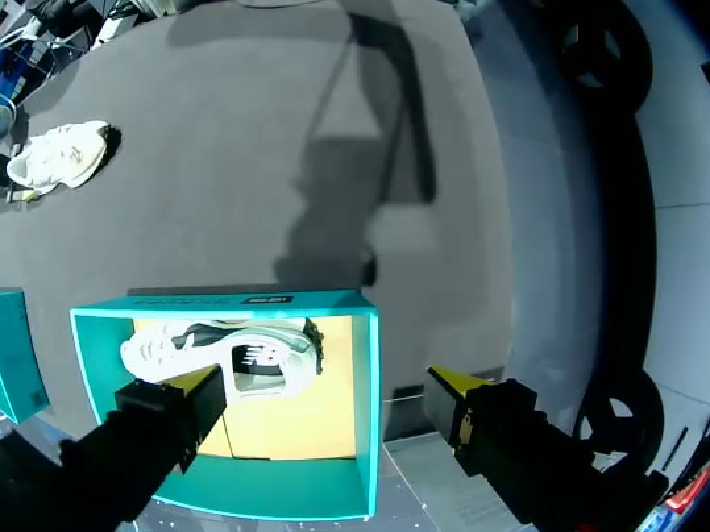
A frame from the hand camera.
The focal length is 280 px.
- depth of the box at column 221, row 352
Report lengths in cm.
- 26.7 centimeters
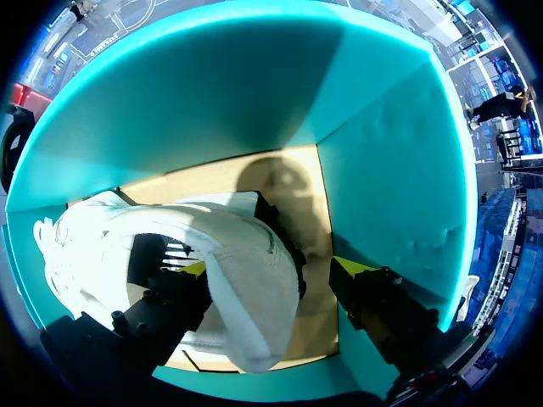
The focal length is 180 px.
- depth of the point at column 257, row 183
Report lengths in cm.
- 15.5 centimeters
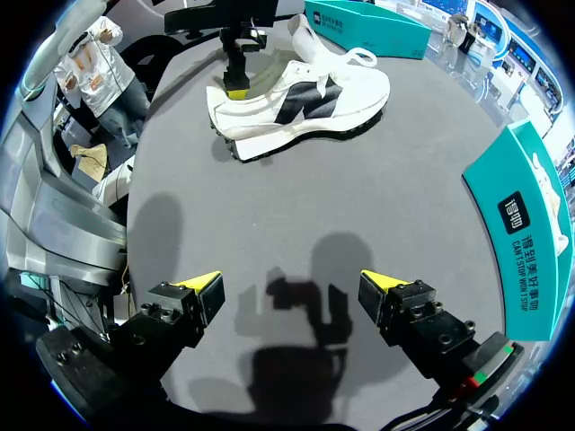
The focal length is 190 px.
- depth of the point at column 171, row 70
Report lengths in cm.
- 50.4 centimeters
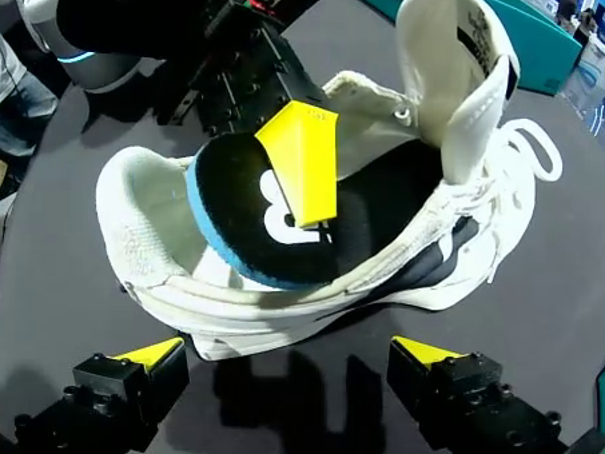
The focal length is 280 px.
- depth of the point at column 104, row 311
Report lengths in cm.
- 16.9 centimeters
